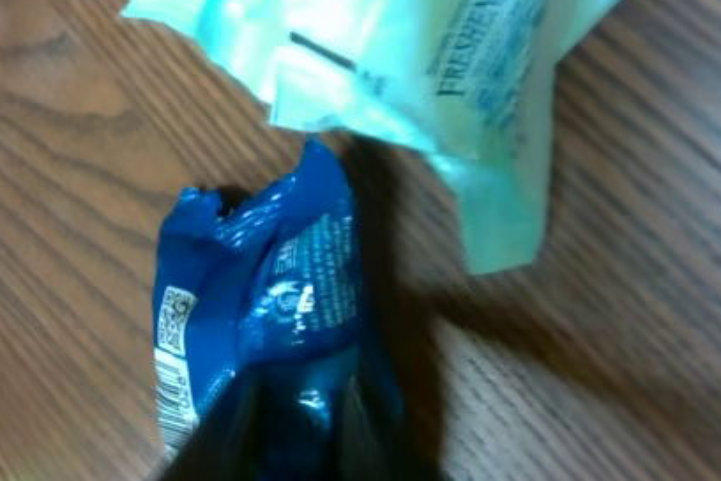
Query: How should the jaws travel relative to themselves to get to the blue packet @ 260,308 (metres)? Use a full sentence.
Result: In gripper coordinates, the offset from the fingertips to the blue packet @ 260,308 is 0.006 meters to the left, 0.017 meters up and 0.003 meters forward.
